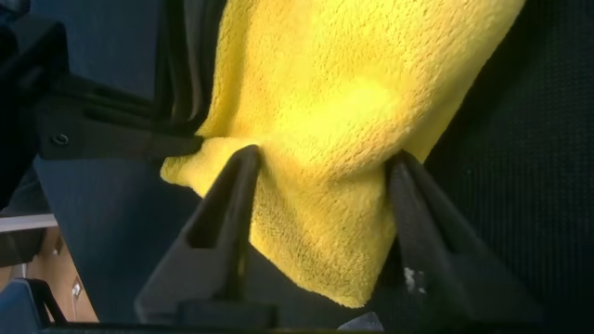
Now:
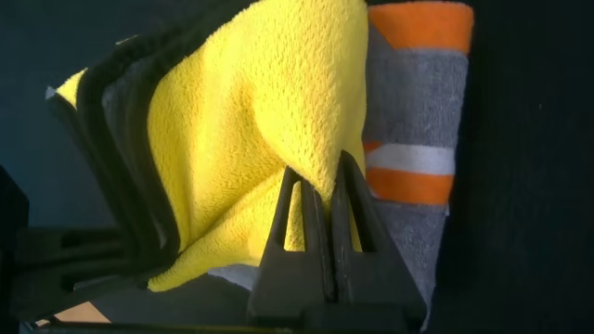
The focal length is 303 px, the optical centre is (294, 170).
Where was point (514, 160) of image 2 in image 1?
out of view
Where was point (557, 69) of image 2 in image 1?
out of view
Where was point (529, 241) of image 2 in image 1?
out of view
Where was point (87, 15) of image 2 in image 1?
out of view
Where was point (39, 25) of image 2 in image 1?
out of view
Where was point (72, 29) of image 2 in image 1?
out of view
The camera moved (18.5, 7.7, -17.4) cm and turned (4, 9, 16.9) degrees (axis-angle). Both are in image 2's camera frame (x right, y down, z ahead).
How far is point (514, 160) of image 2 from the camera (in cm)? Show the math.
Match in image 1: out of view, so can't triangulate
Depth by eye ≈ 18.4 cm
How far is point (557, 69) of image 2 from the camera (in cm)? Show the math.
Match in image 1: out of view, so can't triangulate
Depth by eye ≈ 17.3 cm
